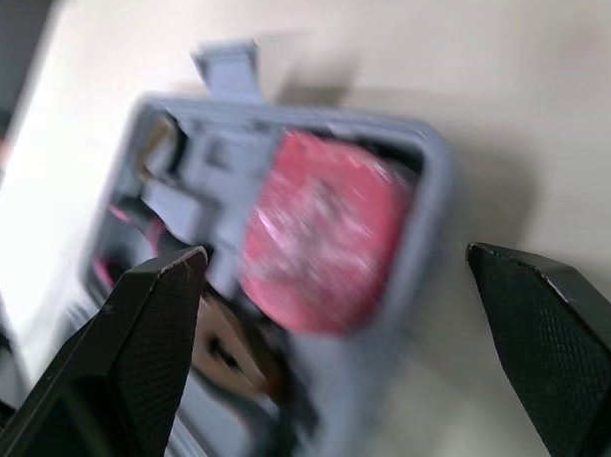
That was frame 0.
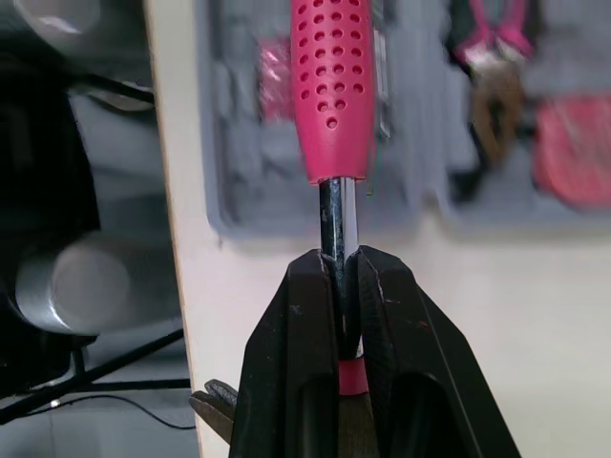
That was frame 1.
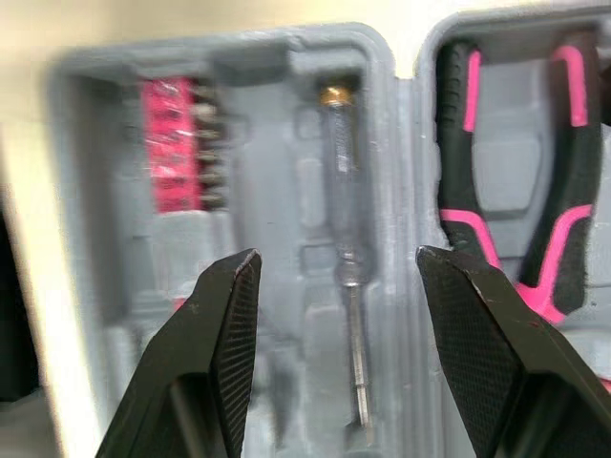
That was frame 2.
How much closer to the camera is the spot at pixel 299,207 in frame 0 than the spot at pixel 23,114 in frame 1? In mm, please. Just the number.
176

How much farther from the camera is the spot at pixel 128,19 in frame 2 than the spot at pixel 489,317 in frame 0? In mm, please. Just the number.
53

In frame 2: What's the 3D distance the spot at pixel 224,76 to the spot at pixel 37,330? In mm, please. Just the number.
140

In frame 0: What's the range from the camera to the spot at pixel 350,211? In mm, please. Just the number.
106

